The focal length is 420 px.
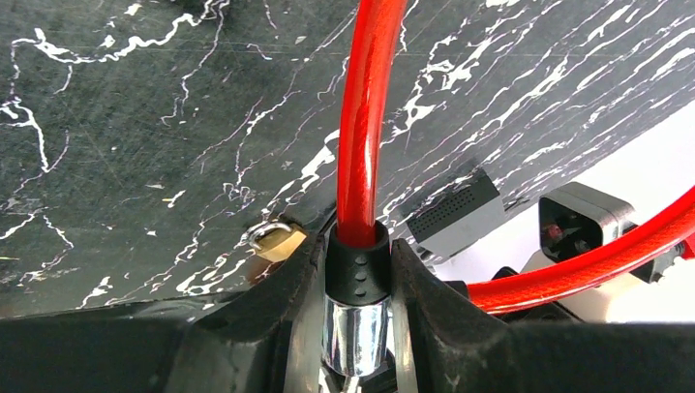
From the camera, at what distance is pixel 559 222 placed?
0.699 ft

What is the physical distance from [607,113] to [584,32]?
214 millimetres

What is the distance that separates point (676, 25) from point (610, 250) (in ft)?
0.906

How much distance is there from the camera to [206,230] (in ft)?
0.895

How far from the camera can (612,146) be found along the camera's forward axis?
57.8 centimetres

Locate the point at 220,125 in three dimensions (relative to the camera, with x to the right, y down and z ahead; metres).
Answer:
(-0.058, -0.032, 0.193)

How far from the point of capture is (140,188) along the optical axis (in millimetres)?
208

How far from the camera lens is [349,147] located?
0.114m

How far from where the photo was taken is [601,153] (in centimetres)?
58.1

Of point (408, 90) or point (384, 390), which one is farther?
point (408, 90)

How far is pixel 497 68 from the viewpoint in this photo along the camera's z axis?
0.255 metres

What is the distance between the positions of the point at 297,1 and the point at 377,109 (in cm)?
7.1

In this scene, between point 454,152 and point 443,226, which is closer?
point 454,152

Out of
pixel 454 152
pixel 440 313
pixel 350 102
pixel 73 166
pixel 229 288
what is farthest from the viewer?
pixel 229 288

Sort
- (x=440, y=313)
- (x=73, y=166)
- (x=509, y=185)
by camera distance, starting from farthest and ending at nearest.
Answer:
(x=509, y=185) > (x=73, y=166) > (x=440, y=313)

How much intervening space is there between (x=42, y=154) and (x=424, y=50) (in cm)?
17.3

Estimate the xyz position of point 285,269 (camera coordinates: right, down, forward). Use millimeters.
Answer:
(-16, 19, 109)

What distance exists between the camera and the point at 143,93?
0.525ft

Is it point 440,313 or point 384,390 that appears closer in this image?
point 440,313

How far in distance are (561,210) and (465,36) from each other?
0.103 meters

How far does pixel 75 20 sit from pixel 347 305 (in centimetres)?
11.9

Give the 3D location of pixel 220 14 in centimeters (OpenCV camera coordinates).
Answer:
(-4.4, -6.3, 14.5)

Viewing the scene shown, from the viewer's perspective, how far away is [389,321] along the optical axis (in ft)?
0.478
